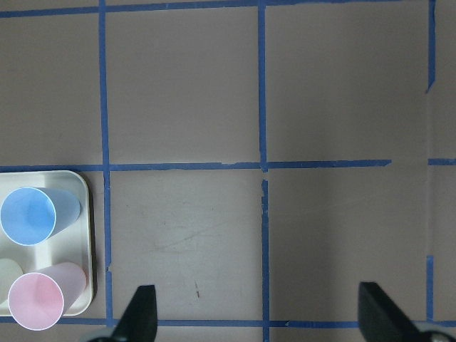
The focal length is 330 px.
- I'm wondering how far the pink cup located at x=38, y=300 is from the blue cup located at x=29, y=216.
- 0.121 m
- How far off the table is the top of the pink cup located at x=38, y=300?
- 0.084 m
